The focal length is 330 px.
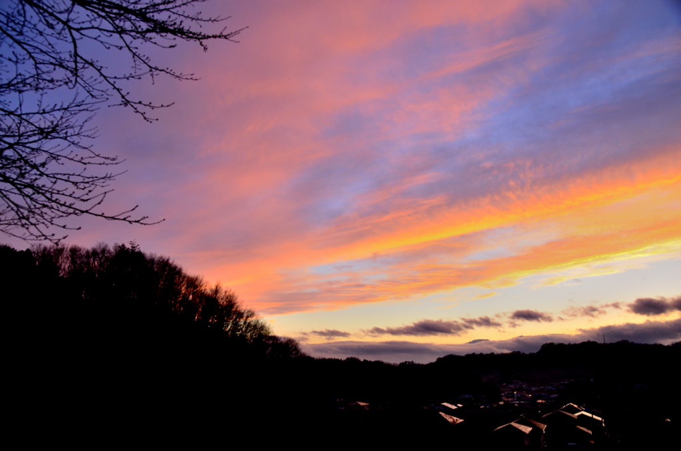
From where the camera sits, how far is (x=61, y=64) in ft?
16.1

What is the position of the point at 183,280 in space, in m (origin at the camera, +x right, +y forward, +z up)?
(-24.46, 52.06, -8.53)

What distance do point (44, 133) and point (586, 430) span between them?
88.2 metres

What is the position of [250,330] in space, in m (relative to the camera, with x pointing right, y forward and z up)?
(-16.66, 61.88, -19.49)

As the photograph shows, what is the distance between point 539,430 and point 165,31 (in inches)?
2992

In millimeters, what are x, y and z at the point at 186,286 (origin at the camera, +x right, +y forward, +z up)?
(-24019, 52219, -9494)

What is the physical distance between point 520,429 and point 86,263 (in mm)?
69686

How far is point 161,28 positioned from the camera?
4848 millimetres

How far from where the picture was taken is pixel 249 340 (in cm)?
6047

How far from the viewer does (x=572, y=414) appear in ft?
233

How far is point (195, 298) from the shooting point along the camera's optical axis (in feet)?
173

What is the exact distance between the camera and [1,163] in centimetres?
464

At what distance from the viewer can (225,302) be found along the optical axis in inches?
2276

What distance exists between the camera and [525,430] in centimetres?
5331

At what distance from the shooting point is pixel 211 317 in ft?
175
